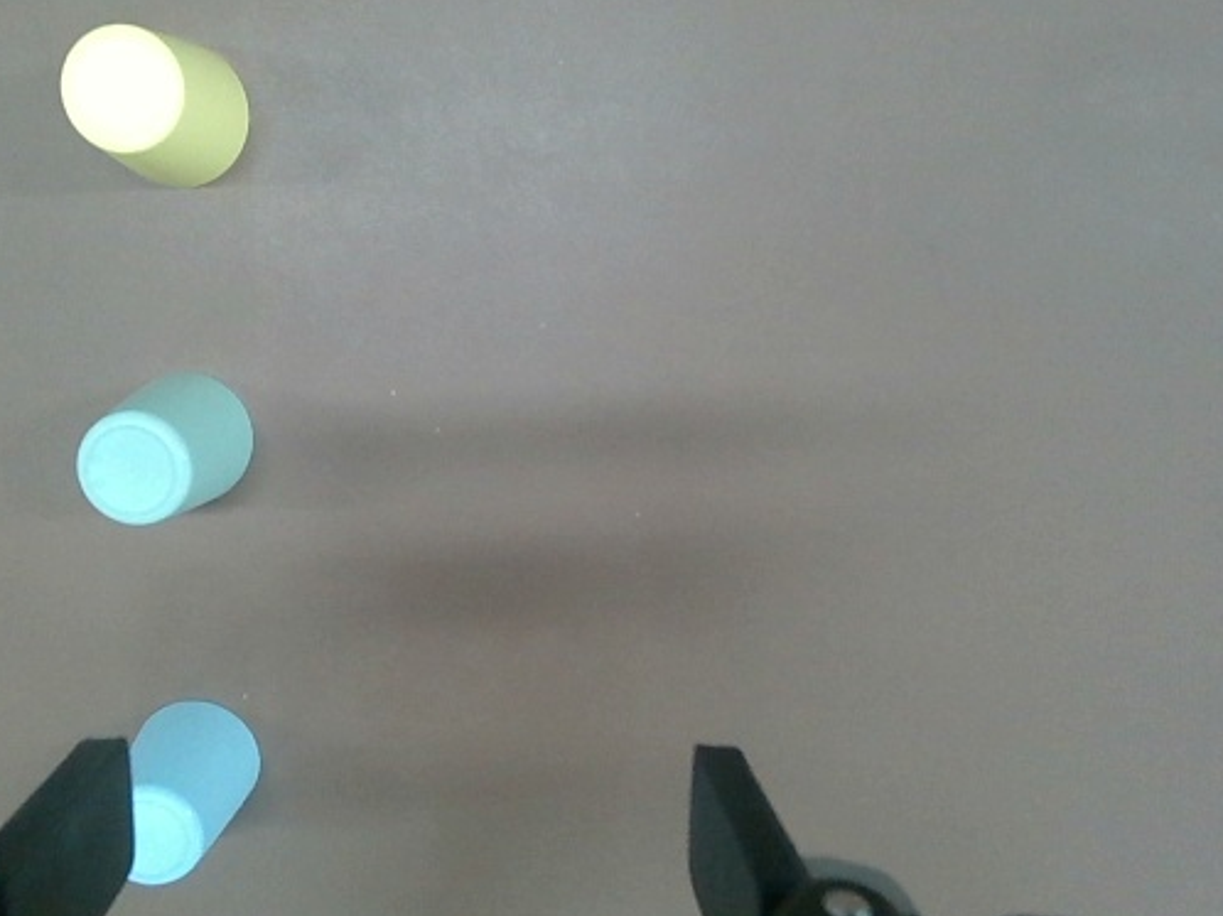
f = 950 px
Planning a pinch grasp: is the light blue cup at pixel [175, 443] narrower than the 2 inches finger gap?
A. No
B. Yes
A
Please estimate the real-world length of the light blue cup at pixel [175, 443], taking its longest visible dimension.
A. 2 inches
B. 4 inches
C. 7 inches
B
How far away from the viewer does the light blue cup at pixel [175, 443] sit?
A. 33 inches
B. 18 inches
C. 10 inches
B
